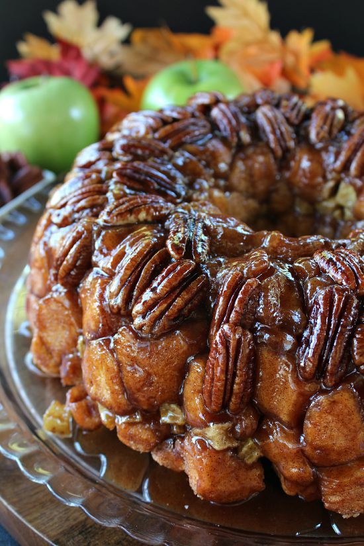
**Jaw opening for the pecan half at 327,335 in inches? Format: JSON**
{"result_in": 0.7}

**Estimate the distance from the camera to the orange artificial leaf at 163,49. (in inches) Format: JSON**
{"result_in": 29.4}

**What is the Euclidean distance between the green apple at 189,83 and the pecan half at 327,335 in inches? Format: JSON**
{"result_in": 11.8}

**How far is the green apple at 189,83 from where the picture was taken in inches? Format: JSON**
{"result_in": 26.1}

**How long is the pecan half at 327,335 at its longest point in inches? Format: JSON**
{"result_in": 1.6}

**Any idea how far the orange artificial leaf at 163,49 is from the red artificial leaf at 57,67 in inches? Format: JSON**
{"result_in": 3.3}

